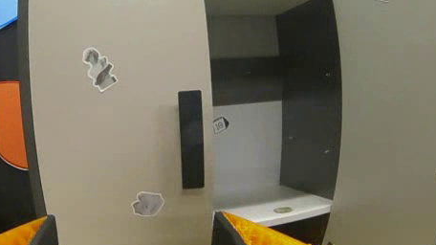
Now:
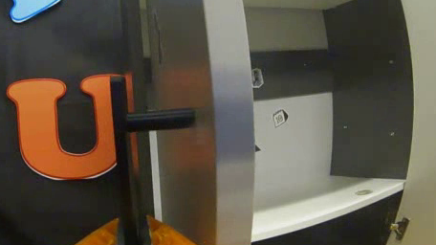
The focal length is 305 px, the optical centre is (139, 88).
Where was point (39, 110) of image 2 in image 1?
[9, 108]
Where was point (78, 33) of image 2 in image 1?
hidden
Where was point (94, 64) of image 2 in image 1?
hidden
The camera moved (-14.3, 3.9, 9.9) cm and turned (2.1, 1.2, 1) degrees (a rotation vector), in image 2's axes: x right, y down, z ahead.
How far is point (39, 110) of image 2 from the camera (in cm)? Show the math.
Same point in image 1: (9, 108)
Lens distortion: too large to triangulate
Estimated depth ≈ 68.1 cm
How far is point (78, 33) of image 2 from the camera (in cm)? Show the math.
Same point in image 1: hidden, so can't triangulate
Estimated depth ≈ 70.0 cm
